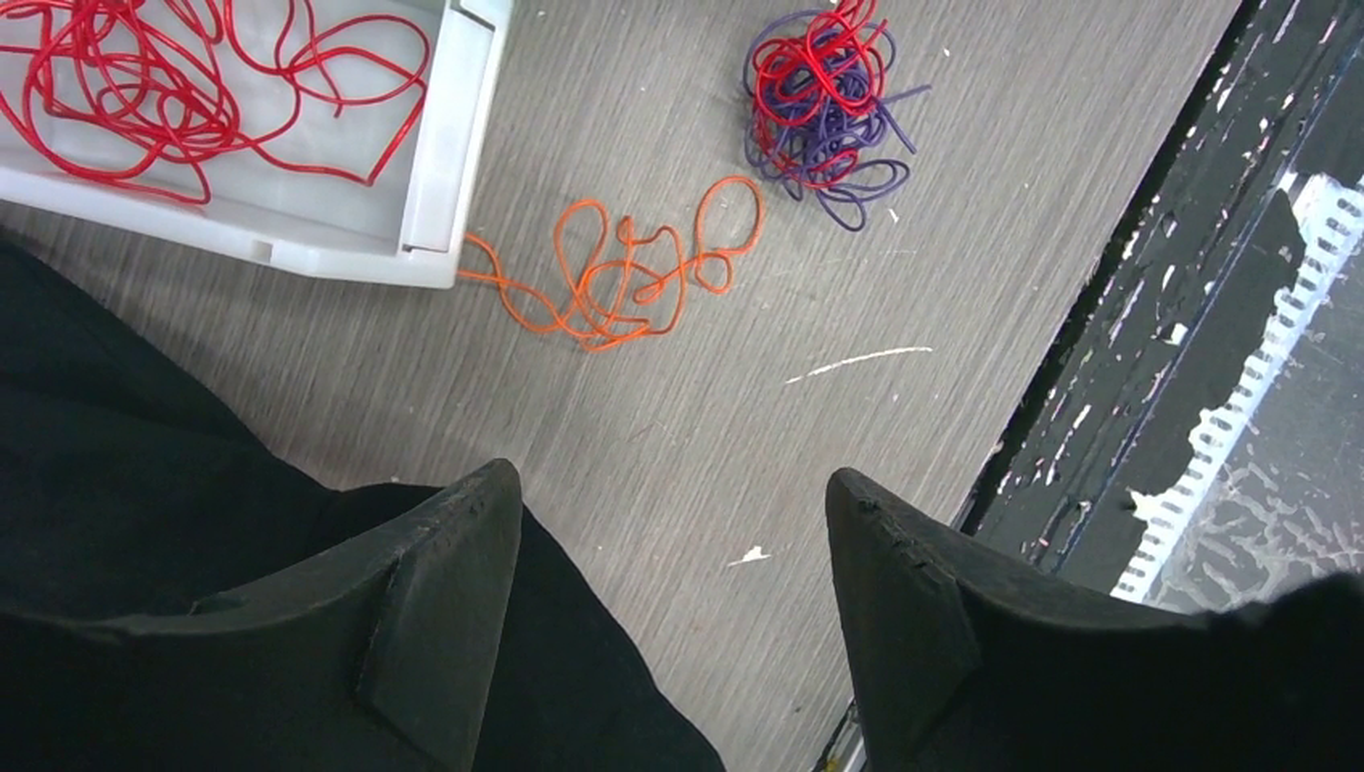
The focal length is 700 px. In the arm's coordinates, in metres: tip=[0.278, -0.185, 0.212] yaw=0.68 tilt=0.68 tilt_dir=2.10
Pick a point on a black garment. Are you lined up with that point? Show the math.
Black garment: pixel (158, 513)
Going straight down, the gripper lands at: (625, 346)
Gap right in the picture: about -0.162 m
Gap up in the picture: about -0.039 m
Picture right, in the arm's axes = (cos(yaw), sin(yaw)) = (cos(0.68), sin(0.68)) = (0.778, 0.629)
Picture up, in the arm's axes = (-sin(yaw), cos(yaw)) = (-0.629, 0.778)
Move = gap right * picture right + gap up * picture up = -0.162 * (0.778, 0.629) + (-0.039) * (-0.629, 0.778) = (-0.102, -0.132) m
Target = tip + move = (0.278, -0.185) + (-0.102, -0.132) = (0.176, -0.317) m
Distance to move = sqrt((-0.102)^2 + (-0.132)^2) = 0.167 m
Lined up (within 0.02 m)? 0.167 >= 0.02, so no
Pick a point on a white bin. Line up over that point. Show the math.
White bin: pixel (367, 225)
Going straight down, the gripper lands at: (625, 346)
Gap right in the picture: about -0.113 m
Gap up in the picture: about 0.057 m
Picture right, in the arm's axes = (cos(yaw), sin(yaw)) = (cos(0.68), sin(0.68)) = (0.778, 0.629)
Picture up, in the arm's axes = (-sin(yaw), cos(yaw)) = (-0.629, 0.778)
Move = gap right * picture right + gap up * picture up = -0.113 * (0.778, 0.629) + 0.057 * (-0.629, 0.778) = (-0.124, -0.027) m
Target = tip + move = (0.278, -0.185) + (-0.124, -0.027) = (0.154, -0.212) m
Distance to move = sqrt((-0.124)^2 + (-0.027)^2) = 0.127 m
Lined up already (within 0.02 m)? 0.127 >= 0.02, so no
